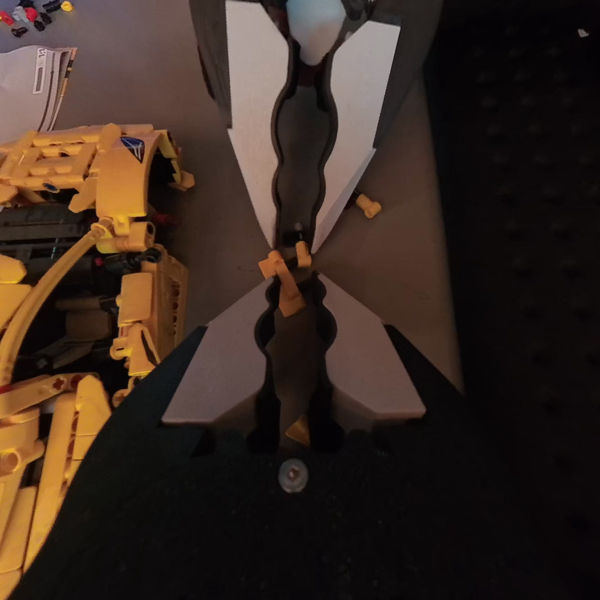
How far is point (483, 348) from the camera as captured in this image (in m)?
0.129

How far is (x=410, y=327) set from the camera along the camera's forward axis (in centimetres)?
14.6

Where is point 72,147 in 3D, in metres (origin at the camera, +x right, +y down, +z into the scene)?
(-0.130, -0.087, 0.144)

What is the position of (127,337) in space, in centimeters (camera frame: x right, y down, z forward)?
(-7.6, 1.7, 11.1)

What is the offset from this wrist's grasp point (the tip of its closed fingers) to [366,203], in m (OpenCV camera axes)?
(0.043, -0.047, 0.008)

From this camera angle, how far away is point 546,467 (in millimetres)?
109

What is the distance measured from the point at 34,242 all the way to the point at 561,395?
0.264 m

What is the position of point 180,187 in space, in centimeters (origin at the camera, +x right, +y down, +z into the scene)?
(-8.3, -7.8, 17.4)

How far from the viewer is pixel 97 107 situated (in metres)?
0.205

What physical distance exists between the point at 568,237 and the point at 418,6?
5.14 inches

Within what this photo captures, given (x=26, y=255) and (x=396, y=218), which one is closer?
(x=26, y=255)

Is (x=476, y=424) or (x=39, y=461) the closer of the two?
(x=476, y=424)

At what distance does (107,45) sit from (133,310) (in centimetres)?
27.1

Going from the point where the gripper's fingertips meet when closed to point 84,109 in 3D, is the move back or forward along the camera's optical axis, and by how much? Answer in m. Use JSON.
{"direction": "forward", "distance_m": 0.052}

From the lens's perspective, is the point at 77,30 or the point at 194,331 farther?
the point at 77,30

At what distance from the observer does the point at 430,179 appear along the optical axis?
0.559 ft

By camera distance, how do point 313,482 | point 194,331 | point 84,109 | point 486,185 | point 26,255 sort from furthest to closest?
point 84,109, point 486,185, point 26,255, point 194,331, point 313,482

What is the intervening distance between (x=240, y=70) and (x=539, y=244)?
16.8 cm

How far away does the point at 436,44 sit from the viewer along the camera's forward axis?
0.599ft

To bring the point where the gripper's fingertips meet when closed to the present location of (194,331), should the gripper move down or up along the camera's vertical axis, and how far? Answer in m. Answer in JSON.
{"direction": "down", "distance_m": 0.026}

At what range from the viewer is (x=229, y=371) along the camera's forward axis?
3.00 inches

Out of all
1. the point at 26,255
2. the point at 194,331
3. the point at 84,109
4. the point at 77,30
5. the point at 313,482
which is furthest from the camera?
the point at 77,30

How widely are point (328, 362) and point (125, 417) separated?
0.185ft

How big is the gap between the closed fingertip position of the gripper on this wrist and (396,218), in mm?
75

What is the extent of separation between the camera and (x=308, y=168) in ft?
0.584

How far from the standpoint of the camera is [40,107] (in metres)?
0.207

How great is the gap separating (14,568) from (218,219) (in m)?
0.174
